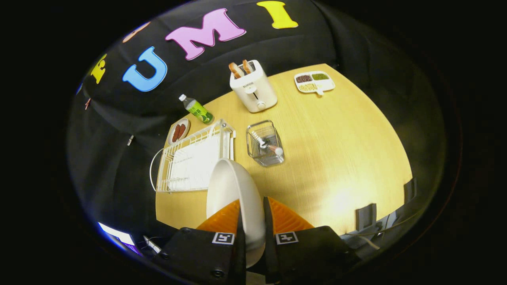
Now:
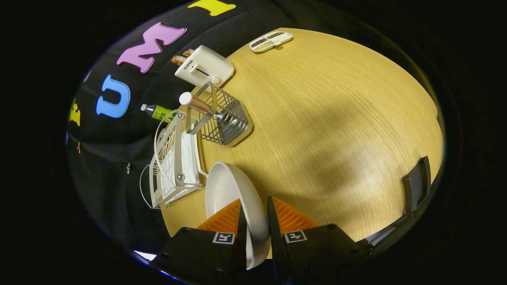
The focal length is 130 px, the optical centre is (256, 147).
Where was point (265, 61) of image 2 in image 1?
[304, 105]
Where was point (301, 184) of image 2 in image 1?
[302, 200]
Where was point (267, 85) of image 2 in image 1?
[301, 130]
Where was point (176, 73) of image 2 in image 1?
[233, 87]
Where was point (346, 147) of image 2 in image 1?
[331, 187]
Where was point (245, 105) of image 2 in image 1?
[281, 139]
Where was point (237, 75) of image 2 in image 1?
[277, 106]
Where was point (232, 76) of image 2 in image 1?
[273, 106]
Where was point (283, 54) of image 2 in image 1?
[320, 104]
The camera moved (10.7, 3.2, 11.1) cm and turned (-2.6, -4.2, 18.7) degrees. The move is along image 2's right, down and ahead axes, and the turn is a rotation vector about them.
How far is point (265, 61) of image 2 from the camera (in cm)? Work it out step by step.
In image 1: (304, 105)
Lens distortion: too large to triangulate
Depth ≈ 26.7 cm
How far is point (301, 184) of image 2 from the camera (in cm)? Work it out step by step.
In image 1: (302, 200)
Lens distortion: too large to triangulate
Depth ≈ 15.3 cm
